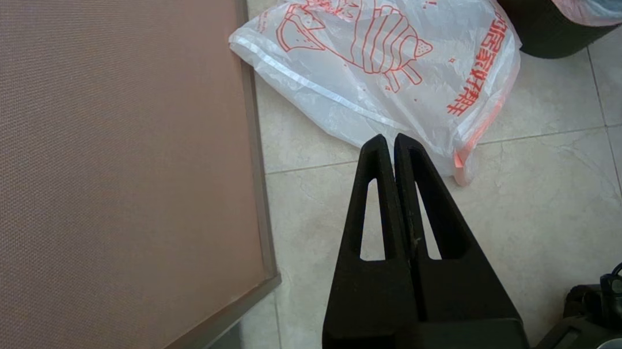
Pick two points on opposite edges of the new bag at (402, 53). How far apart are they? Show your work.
Real size ≈ 39.7 cm
Edges: (277, 1), (507, 98)
Size in the image = √((507 − 277)² + (98 − 1)²) = 250 px
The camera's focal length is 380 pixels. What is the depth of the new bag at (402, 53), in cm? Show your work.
Depth = focal length × real size ÷ size in the image = 380 × 39.7 ÷ 250 = 60.3 cm
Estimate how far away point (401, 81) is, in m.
0.62
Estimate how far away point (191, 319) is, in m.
0.38
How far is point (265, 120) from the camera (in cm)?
69.1
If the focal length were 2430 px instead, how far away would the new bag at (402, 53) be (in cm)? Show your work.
Depth = focal length × real size ÷ size in the image = 2430 × 39.7 ÷ 250 = 385.9 cm
